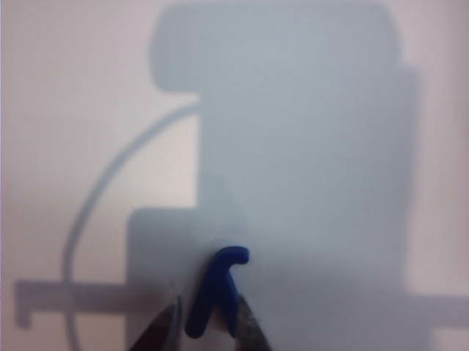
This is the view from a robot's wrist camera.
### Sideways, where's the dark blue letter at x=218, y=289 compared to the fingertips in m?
right 0.001 m

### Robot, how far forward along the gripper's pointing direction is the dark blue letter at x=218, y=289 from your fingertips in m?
0.019 m

